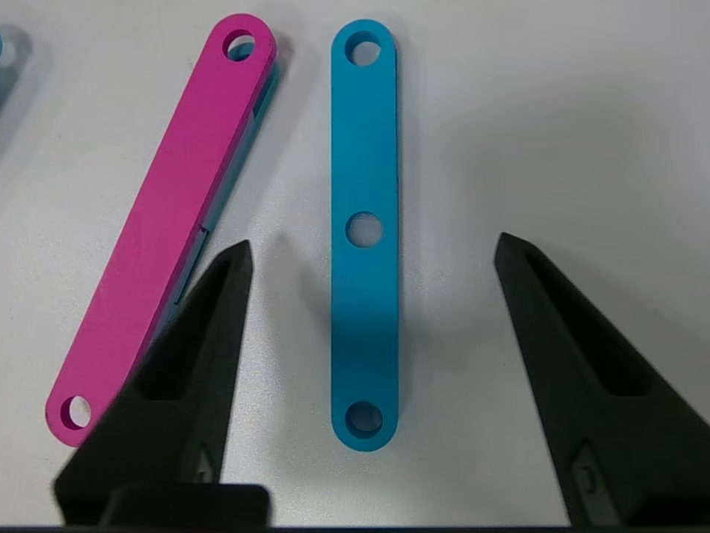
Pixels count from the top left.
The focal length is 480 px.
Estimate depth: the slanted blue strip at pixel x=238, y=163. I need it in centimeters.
14.3
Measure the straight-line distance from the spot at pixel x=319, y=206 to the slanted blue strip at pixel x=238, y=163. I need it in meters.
0.028
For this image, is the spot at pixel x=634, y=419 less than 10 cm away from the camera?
Yes
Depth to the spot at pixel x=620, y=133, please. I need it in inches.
5.2
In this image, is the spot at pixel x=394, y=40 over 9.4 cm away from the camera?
Yes
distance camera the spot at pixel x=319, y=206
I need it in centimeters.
13.9
